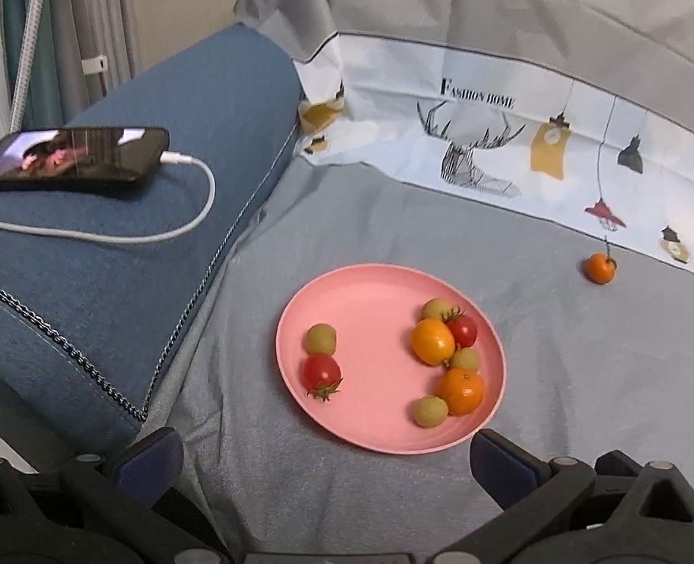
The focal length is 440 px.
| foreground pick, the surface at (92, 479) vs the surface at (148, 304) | surface at (92, 479) |
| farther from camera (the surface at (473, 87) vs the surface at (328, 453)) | surface at (473, 87) |
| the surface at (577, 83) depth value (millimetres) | 595 |
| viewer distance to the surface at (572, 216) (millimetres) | 595 |
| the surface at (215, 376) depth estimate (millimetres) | 331 |
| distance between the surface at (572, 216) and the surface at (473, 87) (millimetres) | 252 |
